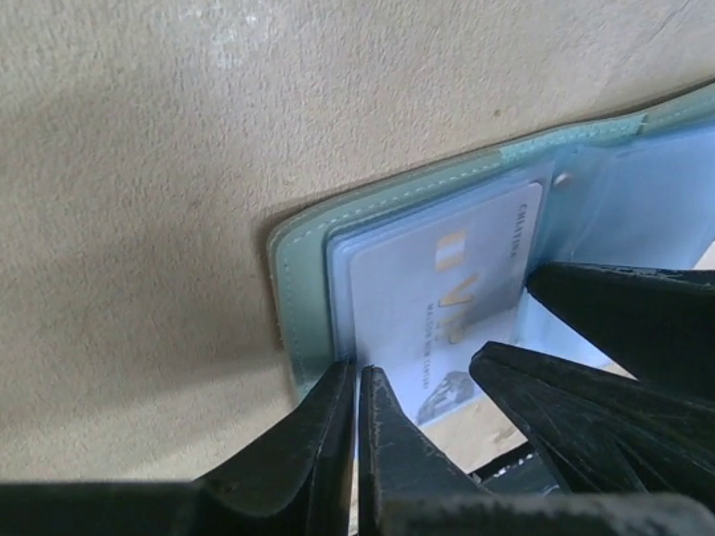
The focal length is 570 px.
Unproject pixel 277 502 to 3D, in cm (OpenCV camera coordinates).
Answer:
(-0.9, 2.6, 6.4)

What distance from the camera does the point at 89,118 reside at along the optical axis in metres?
0.088

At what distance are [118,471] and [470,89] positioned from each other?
127 millimetres

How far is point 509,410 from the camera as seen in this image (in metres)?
0.150

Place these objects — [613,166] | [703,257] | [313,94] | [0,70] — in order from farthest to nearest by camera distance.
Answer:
1. [703,257]
2. [613,166]
3. [313,94]
4. [0,70]

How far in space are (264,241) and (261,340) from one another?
0.101 feet

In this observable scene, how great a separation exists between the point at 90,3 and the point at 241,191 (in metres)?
0.040

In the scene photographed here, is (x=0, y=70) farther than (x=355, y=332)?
No

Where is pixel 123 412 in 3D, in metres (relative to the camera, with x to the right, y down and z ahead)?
(-0.054, 0.033, 0.133)

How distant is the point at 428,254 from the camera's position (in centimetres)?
13.7

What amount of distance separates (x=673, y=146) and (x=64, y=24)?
147mm

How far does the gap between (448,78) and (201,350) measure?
8.0cm

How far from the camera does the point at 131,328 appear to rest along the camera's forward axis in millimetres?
119

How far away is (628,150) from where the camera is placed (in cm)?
14.8

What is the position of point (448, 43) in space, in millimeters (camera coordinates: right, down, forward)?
(17, -43, 109)

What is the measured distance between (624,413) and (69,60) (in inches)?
4.79

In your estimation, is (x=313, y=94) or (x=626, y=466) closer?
(x=313, y=94)

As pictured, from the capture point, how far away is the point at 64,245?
100 millimetres

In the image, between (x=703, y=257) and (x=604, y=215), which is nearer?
(x=604, y=215)

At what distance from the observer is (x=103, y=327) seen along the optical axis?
11.5cm

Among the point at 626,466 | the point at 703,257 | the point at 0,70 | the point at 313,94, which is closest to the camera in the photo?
the point at 0,70

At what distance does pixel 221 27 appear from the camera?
8.9 cm

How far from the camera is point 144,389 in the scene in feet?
0.432
